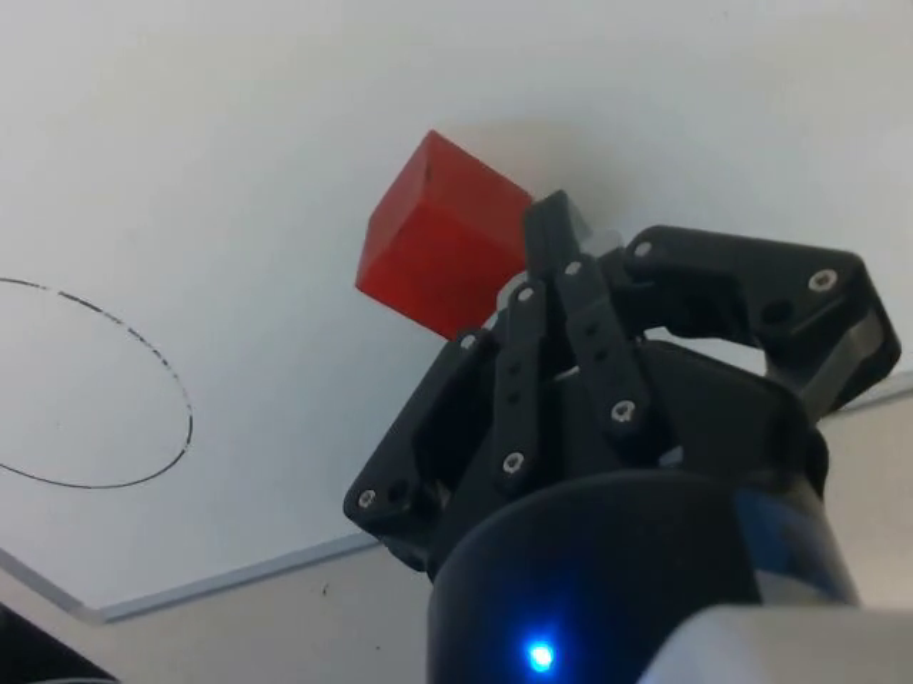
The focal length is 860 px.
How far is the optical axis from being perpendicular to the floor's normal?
approx. 47°

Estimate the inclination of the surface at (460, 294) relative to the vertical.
approx. 85°

